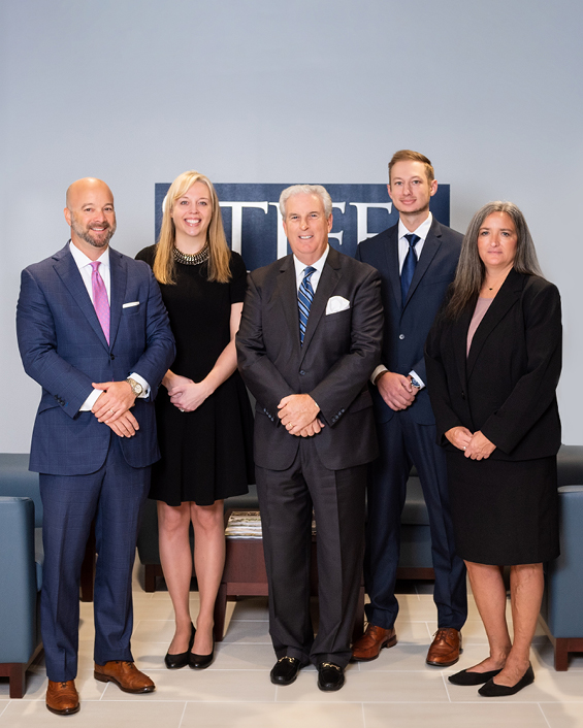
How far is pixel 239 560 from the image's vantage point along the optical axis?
3600 millimetres

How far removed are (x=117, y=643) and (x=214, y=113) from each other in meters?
3.25

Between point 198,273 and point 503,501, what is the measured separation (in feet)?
5.17

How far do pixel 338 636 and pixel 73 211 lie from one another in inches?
79.1

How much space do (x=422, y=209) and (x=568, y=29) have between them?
229cm

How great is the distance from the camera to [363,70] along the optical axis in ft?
15.9

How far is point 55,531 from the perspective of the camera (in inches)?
114

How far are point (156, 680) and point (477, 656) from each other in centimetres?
140

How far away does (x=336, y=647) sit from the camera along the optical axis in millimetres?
3145

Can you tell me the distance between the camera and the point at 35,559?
124 inches

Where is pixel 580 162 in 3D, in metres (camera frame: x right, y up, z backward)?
(1.84, 1.29, -4.89)

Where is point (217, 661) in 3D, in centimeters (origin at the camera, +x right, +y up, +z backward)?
(-33, -130, -336)

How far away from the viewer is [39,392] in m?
5.08

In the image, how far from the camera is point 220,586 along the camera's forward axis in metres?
3.57

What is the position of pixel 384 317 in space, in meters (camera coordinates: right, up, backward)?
(0.42, 0.21, -3.44)

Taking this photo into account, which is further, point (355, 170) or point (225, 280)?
point (355, 170)

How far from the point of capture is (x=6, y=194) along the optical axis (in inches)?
193

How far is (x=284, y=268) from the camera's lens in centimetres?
320

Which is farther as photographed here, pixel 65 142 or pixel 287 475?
pixel 65 142

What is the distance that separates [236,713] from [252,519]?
3.38ft

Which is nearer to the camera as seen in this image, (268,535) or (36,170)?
(268,535)
